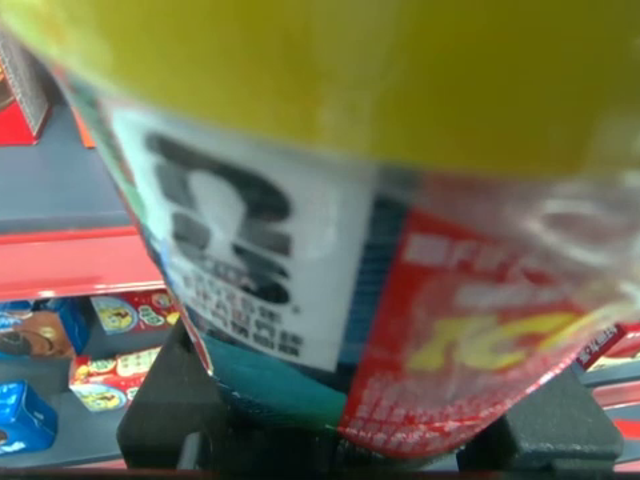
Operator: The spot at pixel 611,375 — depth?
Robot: 690 mm.
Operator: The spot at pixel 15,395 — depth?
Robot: 476 mm.
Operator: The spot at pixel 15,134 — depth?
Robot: 281 mm.
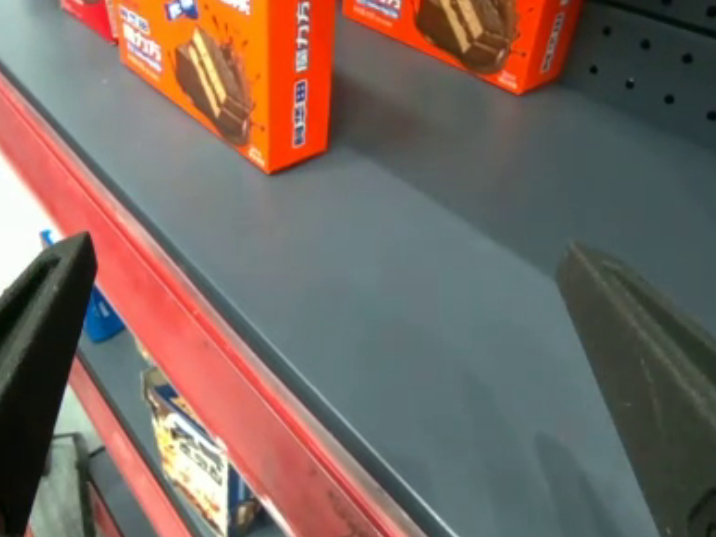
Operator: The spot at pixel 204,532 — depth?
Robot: 577 mm.
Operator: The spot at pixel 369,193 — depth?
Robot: 335 mm.
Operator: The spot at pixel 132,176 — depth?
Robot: 331 mm.
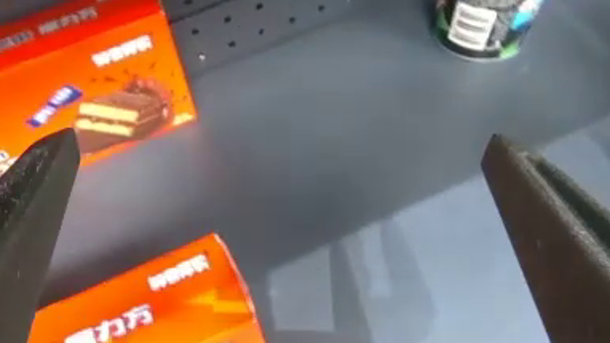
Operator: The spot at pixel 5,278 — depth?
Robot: 77 mm.
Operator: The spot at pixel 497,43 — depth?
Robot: 374 mm.
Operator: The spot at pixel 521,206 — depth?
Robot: 111 mm.
